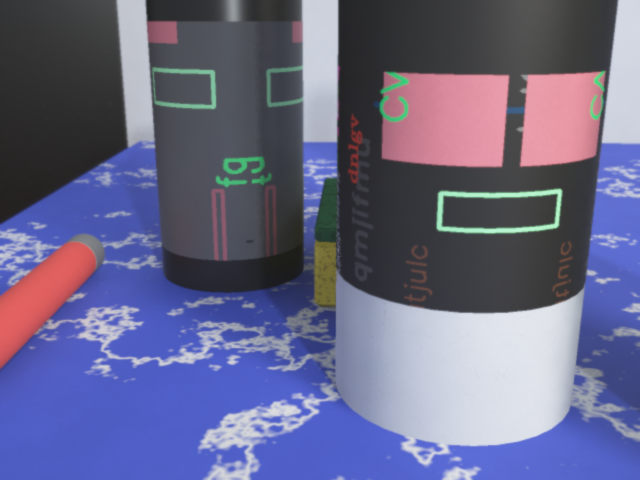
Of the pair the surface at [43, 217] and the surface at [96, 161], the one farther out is the surface at [96, 161].
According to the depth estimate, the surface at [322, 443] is 7.9 in from the camera.
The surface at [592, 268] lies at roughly 13.6 in from the camera.
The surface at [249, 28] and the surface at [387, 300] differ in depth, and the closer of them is the surface at [387, 300].
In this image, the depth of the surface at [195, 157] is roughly 11.7 in.
